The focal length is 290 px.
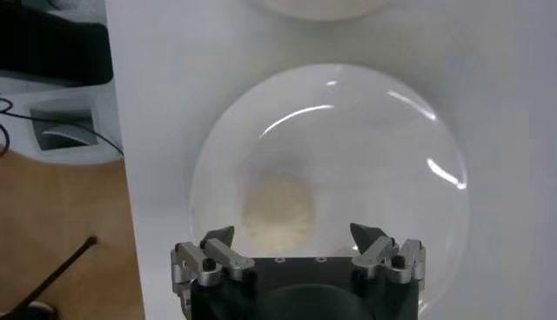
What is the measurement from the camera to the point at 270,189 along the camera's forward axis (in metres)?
0.327

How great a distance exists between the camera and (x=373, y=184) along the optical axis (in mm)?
331

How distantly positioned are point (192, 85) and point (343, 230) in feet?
0.788

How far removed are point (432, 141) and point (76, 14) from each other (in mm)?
958

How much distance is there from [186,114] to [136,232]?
15.0 centimetres

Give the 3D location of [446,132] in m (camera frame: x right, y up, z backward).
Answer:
(0.186, 0.037, -0.319)

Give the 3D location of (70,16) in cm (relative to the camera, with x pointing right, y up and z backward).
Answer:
(-58.3, 41.3, -78.5)

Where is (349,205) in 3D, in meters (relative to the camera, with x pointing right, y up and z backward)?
(0.079, -0.046, -0.332)

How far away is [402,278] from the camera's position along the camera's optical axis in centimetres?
14.6

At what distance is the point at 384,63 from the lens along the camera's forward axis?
0.331 metres

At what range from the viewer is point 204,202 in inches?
12.35

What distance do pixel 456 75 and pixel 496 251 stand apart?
0.713 feet

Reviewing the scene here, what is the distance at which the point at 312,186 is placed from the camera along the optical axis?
32.9cm

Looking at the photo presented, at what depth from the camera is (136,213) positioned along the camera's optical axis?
332 mm

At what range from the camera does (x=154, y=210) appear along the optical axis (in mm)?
332

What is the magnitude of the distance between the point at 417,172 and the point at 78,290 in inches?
48.02

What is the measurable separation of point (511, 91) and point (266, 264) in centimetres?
35.9

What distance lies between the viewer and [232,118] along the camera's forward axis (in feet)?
1.013
